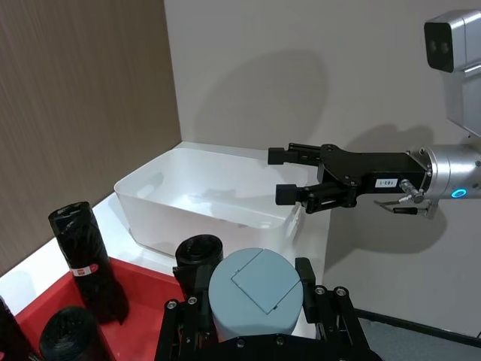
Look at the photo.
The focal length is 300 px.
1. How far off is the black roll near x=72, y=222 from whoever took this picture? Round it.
Approximately 0.33 metres.
